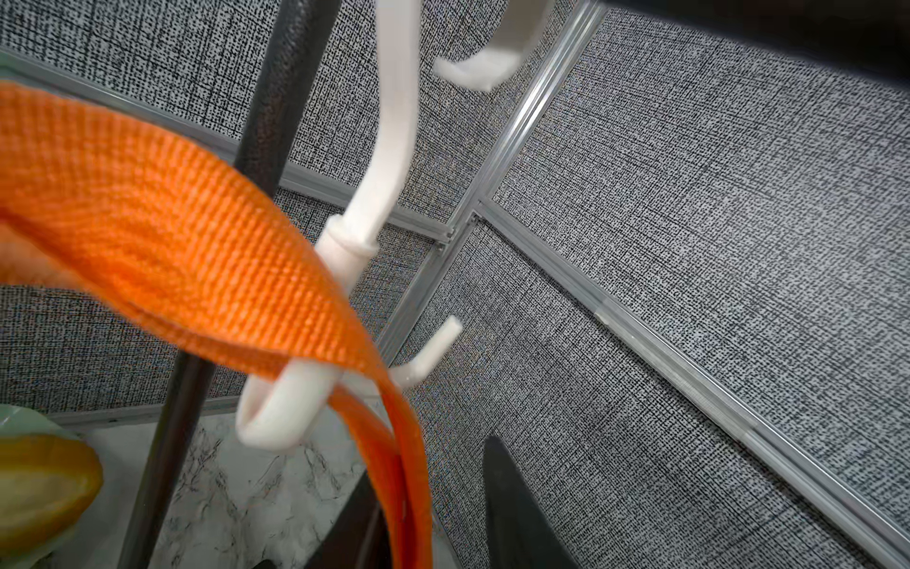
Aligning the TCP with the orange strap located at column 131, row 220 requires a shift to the left.
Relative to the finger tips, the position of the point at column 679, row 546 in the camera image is lower.
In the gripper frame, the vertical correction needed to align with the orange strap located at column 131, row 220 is 7.3 cm up.
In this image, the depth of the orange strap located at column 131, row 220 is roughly 5.1 cm.
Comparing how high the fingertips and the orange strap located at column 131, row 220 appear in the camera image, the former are lower.
